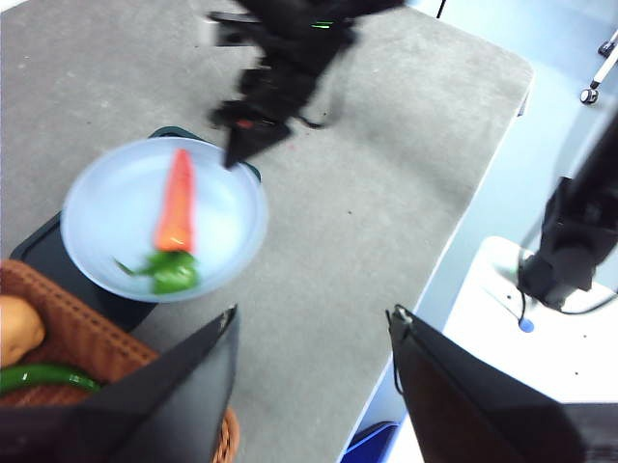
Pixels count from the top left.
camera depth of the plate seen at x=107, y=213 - 0.52 m
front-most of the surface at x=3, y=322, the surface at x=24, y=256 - The surface at x=3, y=322
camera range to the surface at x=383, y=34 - 0.81 m
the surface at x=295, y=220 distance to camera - 0.55 m
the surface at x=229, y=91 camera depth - 0.67 m
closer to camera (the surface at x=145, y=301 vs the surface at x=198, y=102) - The surface at x=145, y=301
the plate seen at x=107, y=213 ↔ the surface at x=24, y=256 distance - 0.09 m
